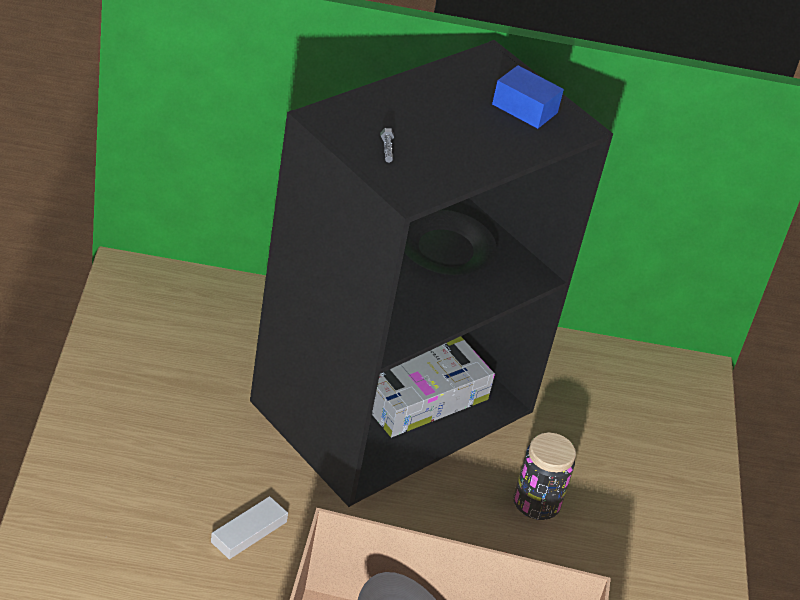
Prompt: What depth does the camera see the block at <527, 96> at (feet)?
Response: Looks like 7.6 feet.

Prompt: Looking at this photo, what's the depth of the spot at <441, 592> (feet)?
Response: 7.7 feet, roughly.

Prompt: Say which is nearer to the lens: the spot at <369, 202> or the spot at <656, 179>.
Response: The spot at <369, 202> is closest.

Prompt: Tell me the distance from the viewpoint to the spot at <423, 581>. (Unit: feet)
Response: Depth: 7.7 feet.

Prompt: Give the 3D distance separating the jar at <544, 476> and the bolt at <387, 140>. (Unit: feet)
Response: The distance is about 1.9 feet.

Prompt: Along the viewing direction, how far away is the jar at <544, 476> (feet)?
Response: Depth: 8.2 feet.

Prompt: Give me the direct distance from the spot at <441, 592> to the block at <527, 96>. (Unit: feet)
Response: Straight line: 2.2 feet.

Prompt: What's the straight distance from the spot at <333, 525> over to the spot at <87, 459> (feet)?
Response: 1.4 feet or so.

